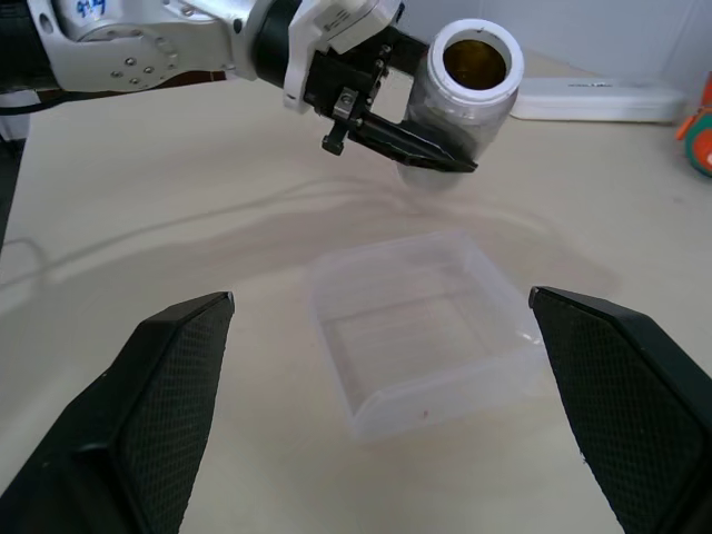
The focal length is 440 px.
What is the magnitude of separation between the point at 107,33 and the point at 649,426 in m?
0.267

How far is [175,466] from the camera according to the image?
0.224ft

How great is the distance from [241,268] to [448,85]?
0.176 m

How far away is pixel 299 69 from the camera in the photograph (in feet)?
0.738

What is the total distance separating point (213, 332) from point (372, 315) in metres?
0.184

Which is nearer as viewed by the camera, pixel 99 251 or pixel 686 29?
pixel 99 251

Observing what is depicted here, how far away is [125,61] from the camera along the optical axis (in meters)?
0.232

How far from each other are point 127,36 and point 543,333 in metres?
0.241

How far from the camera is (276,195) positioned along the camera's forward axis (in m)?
0.375

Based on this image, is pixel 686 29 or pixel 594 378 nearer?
pixel 594 378

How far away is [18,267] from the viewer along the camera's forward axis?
12.11 inches

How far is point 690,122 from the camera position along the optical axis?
1.334 feet

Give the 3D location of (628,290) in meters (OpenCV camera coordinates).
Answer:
(0.184, 0.016, 0.284)

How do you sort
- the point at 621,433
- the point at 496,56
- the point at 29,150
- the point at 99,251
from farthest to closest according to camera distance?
the point at 29,150 > the point at 99,251 > the point at 496,56 > the point at 621,433

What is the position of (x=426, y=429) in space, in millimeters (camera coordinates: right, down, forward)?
(36, 75, 202)

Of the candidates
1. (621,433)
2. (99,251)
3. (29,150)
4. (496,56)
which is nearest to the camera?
(621,433)

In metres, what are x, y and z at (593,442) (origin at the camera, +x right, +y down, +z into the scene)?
(0.043, 0.031, 0.076)

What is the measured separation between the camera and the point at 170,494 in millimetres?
67

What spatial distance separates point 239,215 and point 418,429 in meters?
0.226

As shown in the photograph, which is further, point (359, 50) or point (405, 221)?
point (405, 221)

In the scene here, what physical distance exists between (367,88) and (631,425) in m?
0.205

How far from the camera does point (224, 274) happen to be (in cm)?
29.8

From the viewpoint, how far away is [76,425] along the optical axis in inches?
2.23
